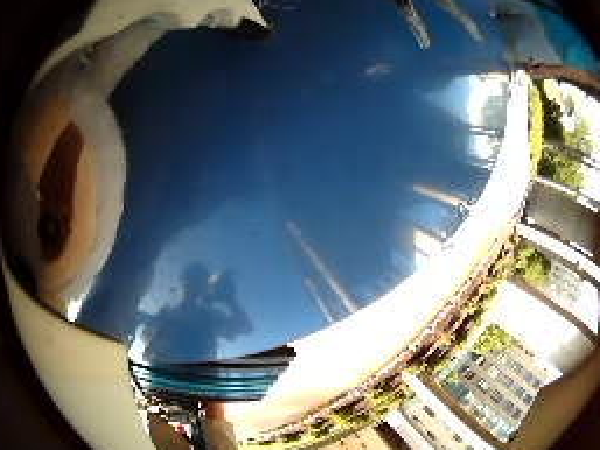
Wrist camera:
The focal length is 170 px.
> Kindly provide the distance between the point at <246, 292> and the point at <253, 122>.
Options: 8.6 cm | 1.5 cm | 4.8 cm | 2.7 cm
8.6 cm
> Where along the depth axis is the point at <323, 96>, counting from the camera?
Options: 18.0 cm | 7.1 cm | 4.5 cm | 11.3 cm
7.1 cm
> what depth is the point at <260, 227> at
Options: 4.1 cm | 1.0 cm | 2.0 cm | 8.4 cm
8.4 cm
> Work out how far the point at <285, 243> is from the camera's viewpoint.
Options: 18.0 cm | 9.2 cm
9.2 cm
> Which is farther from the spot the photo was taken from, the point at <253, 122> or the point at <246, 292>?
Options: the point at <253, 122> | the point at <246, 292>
the point at <246, 292>
